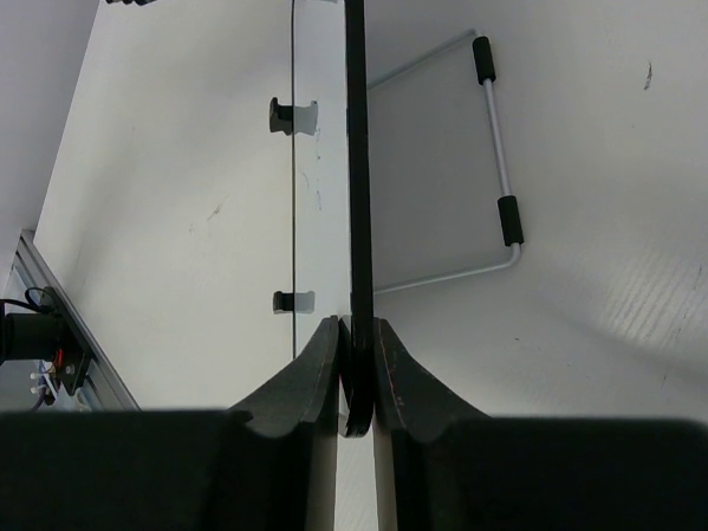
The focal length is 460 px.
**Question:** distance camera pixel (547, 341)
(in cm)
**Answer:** Approx. 23.1 cm

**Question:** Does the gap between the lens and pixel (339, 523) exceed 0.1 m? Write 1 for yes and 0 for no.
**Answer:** 1

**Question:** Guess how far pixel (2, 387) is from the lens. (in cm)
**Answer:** Approx. 80.4 cm

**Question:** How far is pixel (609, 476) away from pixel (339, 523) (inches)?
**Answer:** Approx. 12.3 in

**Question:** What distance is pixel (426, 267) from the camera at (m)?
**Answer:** Approx. 0.283 m

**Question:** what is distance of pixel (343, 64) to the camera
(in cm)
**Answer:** Approx. 13.3 cm

